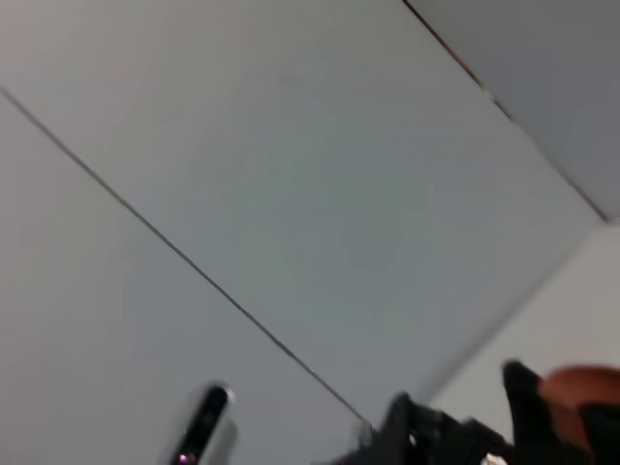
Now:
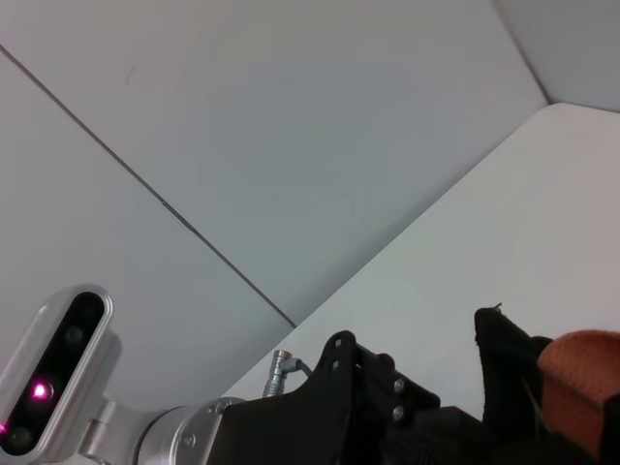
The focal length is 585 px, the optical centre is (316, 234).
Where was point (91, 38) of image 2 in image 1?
[213, 215]
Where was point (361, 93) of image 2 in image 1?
[432, 235]
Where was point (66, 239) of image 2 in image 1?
[193, 378]
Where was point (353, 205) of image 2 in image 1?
[437, 334]
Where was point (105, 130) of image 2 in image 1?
[223, 284]
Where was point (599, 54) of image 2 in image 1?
out of view
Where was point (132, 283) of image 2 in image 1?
[246, 416]
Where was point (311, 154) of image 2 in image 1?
[393, 290]
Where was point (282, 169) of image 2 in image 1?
[369, 305]
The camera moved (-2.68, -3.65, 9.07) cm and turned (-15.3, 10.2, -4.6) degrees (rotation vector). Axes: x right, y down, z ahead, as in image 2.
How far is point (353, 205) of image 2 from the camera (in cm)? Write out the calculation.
Match in image 1: (437, 334)
Lens distortion: small
Corrected for the turn = (437, 334) rotated by (15.3, -10.2, 4.6) degrees = (328, 181)
Disparity in x = 328 - 353 = -25 px
Pixels from centre = 328 - 316 = 12 px
Depth = (focal length * move right - pixels from centre * move ahead) / disparity = (585 * (-2.68) - 12 * 9.07) / (-25) = (-1567.8 - 108.84) / (-25) = -1676.64 / (-25) = 67.1 cm
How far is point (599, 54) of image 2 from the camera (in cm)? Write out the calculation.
Match in image 1: out of view, so can't triangulate
Depth by eye: about 58.1 cm
